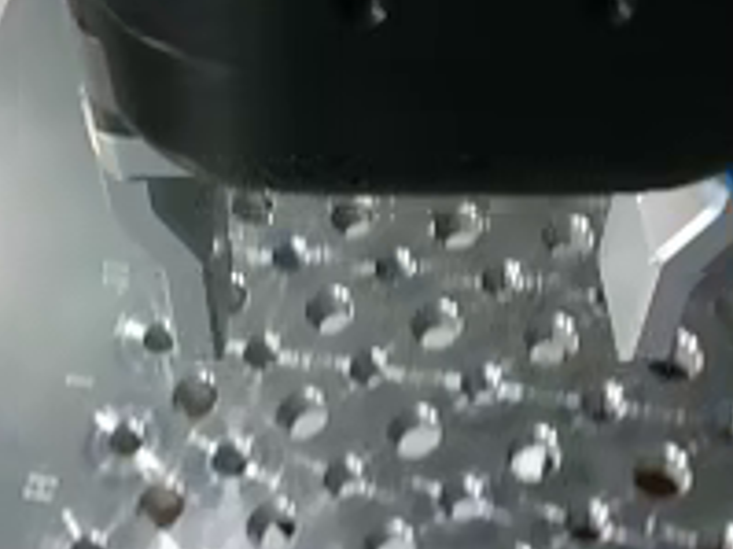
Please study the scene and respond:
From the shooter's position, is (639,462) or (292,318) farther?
(292,318)

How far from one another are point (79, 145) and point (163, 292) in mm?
42

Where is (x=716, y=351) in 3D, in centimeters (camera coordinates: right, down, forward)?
(5.8, 1.3, 18.8)

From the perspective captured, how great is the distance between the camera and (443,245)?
0.20m

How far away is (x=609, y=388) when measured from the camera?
0.617ft

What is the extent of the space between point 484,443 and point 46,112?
11.7 cm

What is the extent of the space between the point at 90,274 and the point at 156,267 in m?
0.01

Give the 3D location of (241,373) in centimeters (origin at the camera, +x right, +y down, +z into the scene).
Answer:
(-2.2, 1.8, 19.9)

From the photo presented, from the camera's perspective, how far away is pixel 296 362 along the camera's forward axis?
199 millimetres

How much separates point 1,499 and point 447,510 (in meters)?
0.08

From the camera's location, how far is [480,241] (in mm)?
204

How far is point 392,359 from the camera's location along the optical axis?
0.643ft

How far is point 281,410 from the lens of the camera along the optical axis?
19.5 cm

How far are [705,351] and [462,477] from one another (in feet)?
0.15

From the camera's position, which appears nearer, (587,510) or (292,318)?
(587,510)

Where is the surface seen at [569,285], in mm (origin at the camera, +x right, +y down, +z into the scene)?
(36, 2, 197)

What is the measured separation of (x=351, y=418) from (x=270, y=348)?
20 millimetres

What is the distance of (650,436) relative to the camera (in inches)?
7.23

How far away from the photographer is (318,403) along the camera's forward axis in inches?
7.66

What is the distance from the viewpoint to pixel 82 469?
0.20 meters
